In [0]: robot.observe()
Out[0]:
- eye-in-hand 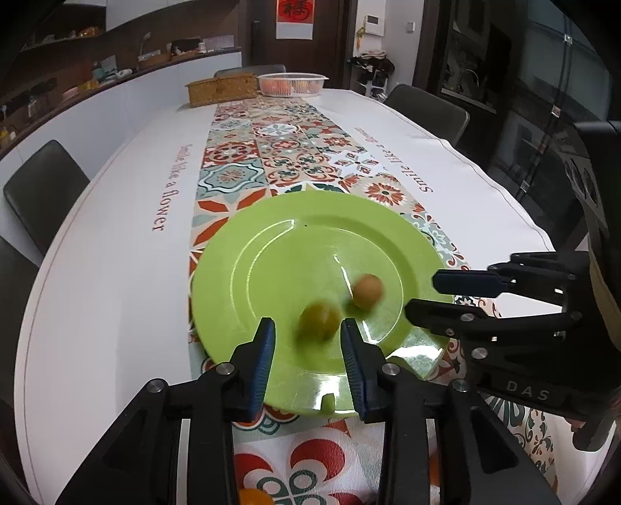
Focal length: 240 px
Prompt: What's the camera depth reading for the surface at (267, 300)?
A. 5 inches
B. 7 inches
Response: B

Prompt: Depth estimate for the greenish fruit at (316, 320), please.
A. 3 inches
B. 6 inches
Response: B

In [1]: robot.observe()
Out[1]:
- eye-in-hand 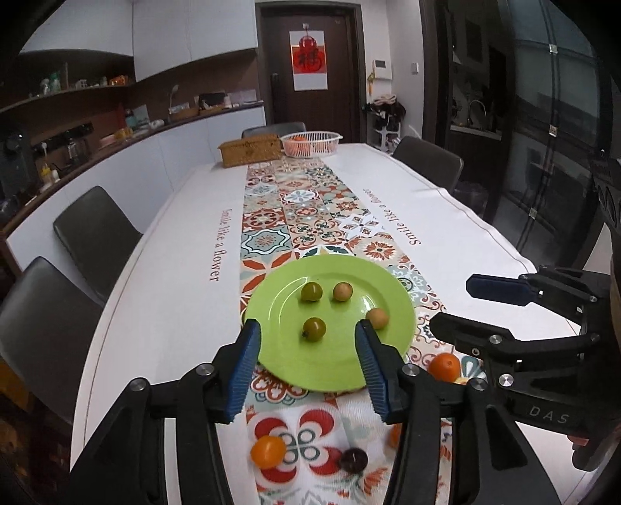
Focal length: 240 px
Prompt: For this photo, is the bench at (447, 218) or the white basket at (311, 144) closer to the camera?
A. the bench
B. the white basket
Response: A

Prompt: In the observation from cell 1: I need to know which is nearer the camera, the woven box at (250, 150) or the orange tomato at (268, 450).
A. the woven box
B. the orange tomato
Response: B

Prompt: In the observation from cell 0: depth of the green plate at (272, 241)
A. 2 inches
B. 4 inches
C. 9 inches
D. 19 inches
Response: C

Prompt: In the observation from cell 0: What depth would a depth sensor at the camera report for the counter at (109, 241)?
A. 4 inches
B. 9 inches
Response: B

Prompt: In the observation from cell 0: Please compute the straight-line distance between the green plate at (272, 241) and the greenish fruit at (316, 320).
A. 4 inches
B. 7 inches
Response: A

